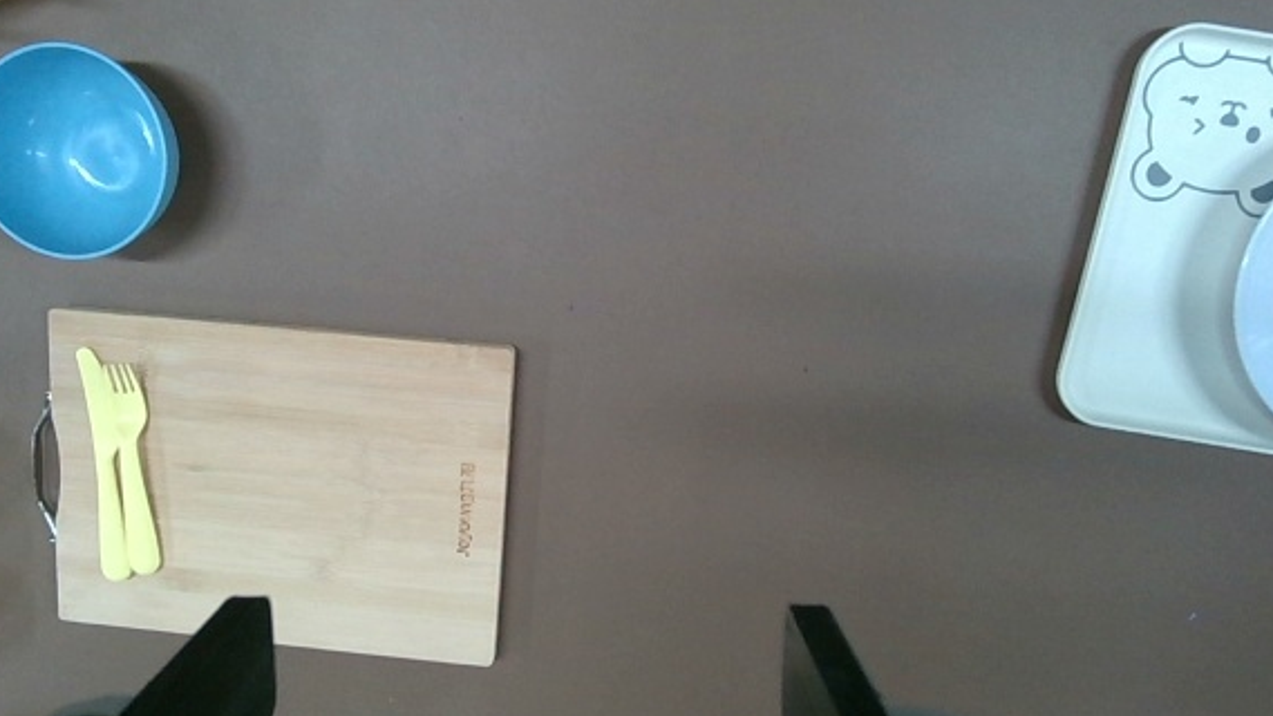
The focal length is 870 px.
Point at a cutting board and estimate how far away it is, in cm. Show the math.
Location: (325, 466)
Edge pixels: (62, 469), (503, 505)
Span in the image = √((503 − 62)² + (505 − 469)²) = 442 px
Physical span ≈ 32.2 cm
Distance = focal length × physical span ÷ span in the image = 870 × 32.2 ÷ 442 = 63.4 cm
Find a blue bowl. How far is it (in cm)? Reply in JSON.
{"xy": [68, 142], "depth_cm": 57.5}
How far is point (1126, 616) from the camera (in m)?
0.62
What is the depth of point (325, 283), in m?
0.60
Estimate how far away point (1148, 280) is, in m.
0.57
